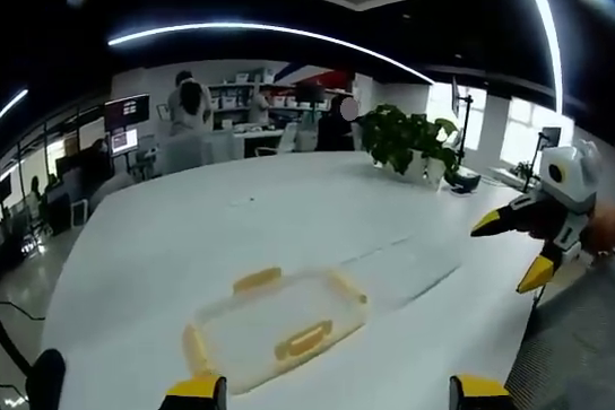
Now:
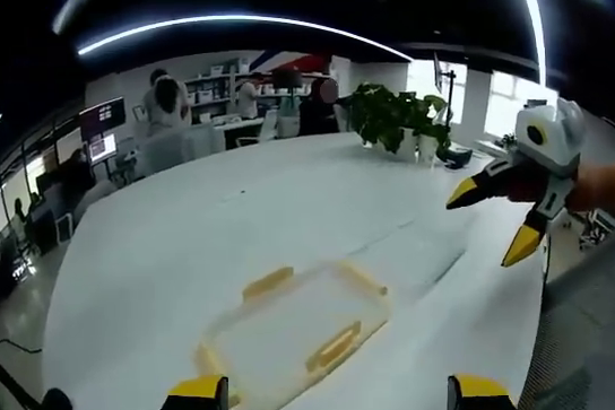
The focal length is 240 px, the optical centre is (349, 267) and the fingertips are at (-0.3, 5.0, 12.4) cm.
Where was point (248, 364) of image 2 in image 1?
[229, 348]
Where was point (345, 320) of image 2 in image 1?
[317, 318]
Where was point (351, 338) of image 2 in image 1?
[321, 334]
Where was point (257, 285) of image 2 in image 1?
[246, 280]
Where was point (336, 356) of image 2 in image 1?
[307, 349]
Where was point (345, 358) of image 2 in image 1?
[316, 353]
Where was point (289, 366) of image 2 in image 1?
[264, 354]
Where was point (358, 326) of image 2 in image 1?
[330, 325]
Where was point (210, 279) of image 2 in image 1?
[208, 272]
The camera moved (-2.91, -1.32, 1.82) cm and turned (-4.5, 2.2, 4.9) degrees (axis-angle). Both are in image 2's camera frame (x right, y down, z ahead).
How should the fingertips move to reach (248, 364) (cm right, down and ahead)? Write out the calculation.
In image 1: (229, 348)
Lens distortion: large, but it mostly cancels out here
Corrected for the turn = (229, 348) rotated by (4.5, -2.2, -4.9) degrees = (227, 339)
Parallax in y = 339 - 364 = -25 px
Pixels from centre = 339 - 267 = 72 px
Depth = (focal length * move down - pixels from centre * move ahead) / parallax = (240 * (-1.32) - 72 * 1.82) / (-25) = (-316.8 - 131.04) / (-25) = -447.84 / (-25) = 17.9 cm
Right of the camera ~ -8.5 cm
Down from the camera ~ 8.2 cm
Offset = (right, down, depth) - fingertips = (-8.5, 8.2, 17.9) - (-0.3, 5.0, 12.4) = (-8.2, 3.2, 5.5) cm
Between the fingers? no
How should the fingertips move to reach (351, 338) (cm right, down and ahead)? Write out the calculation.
In image 1: (321, 334)
Lens distortion: small
Corrected for the turn = (321, 334) rotated by (4.5, -2.2, -4.9) degrees = (317, 317)
Parallax in x = 317 - 351 = -34 px
Pixels from centre = 317 - 349 = -32 px
Depth = (focal length * move right - pixels from centre * move ahead) / parallax = (240 * (-2.91) - (-32) * 1.82) / (-34) = (-698.4 - (-58.24)) / (-34) = -640.16 / (-34) = 18.8 cm
Right of the camera = (x - centre x) * depth / focal length = (351 - 349) * 18.8 / 240 = 0.2 cm
Down from the camera = (y - centre y) * depth / focal length = (338 - 267) * 18.8 / 240 = 5.6 cm
Offset = (right, down, depth) - fingertips = (0.2, 5.6, 18.8) - (-0.3, 5.0, 12.4) = (0.5, 0.6, 6.4) cm
Between the fingers? no
